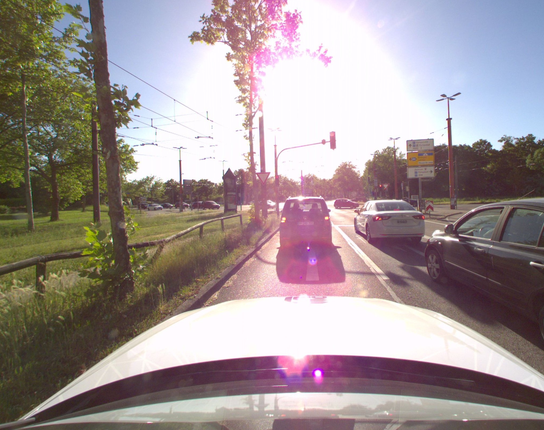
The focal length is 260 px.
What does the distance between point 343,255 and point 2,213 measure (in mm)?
52533

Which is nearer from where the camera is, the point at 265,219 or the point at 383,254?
the point at 383,254

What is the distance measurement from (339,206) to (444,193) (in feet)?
129

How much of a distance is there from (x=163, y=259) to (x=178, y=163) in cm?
5159

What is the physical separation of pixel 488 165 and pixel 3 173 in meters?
83.9

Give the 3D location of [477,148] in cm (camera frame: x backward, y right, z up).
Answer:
(-6258, 5515, 1737)

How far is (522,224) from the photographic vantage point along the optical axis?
2.85m

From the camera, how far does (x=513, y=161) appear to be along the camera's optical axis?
5439cm

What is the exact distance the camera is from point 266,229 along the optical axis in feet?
39.4

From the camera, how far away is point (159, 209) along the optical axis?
6950 cm

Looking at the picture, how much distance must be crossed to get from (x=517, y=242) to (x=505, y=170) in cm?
7390

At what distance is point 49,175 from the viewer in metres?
30.5

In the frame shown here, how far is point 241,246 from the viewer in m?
7.91

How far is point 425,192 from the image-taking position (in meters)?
64.3

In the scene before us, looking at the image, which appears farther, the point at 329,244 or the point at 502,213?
the point at 329,244

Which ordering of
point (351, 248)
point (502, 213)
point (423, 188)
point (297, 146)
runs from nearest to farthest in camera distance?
1. point (502, 213)
2. point (351, 248)
3. point (297, 146)
4. point (423, 188)

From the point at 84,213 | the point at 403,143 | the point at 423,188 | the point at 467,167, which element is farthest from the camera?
the point at 423,188

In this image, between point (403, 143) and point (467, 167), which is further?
point (467, 167)

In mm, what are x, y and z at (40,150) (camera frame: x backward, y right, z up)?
(-25593, -20506, 5773)

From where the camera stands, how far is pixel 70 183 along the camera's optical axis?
30858 millimetres

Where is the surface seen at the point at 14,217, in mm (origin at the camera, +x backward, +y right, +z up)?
(-35854, -31121, -155)

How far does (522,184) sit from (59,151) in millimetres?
83273

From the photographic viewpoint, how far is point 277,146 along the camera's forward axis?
40.1 meters
